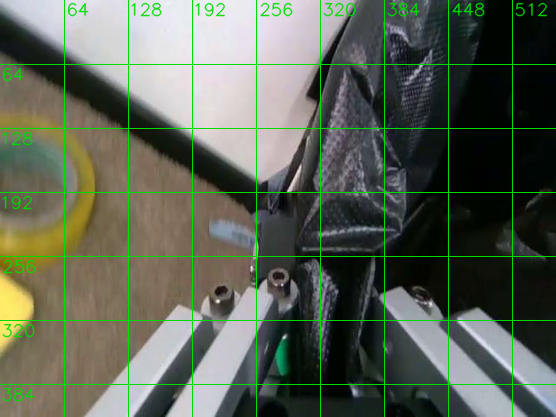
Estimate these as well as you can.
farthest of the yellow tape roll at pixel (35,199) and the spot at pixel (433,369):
the yellow tape roll at pixel (35,199)
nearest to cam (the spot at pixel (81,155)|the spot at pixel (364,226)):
the spot at pixel (364,226)
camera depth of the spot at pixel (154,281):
361 mm
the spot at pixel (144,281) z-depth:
354 mm
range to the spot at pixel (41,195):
319 mm
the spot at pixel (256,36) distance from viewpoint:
324 mm
